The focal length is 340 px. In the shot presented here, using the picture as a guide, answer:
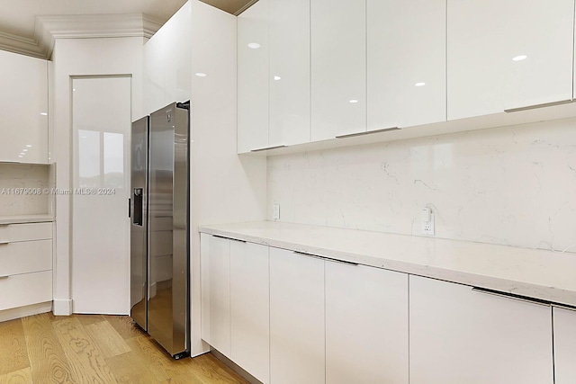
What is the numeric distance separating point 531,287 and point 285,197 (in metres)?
1.79

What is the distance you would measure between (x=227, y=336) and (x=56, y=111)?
254cm

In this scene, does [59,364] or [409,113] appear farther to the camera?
[59,364]

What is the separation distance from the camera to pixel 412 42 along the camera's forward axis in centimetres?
145

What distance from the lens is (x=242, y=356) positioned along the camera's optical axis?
1925 millimetres

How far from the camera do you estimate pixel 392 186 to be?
73.8 inches

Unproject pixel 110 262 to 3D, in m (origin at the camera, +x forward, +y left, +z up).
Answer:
(3.05, 1.60, -0.63)

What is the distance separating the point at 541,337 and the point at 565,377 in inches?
3.7

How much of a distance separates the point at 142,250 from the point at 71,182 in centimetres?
108

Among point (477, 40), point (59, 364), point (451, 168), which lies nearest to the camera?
point (477, 40)

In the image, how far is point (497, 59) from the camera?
3.96 ft

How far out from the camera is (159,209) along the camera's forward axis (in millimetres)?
2352

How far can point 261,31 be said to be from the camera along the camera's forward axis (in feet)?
7.41

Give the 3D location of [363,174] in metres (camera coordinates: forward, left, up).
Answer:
(2.02, -0.45, 0.11)

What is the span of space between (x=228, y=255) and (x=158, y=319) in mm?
809

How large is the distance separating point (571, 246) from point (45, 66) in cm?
414

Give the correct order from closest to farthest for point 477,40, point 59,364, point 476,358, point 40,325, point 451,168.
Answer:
point 476,358 → point 477,40 → point 451,168 → point 59,364 → point 40,325

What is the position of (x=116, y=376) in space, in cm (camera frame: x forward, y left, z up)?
(203, 103, -110)

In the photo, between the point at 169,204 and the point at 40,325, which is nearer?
the point at 169,204

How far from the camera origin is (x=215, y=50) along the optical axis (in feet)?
7.73

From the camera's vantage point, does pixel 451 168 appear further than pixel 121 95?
No

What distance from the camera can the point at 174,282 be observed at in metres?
2.22

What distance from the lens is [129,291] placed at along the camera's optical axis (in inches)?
120
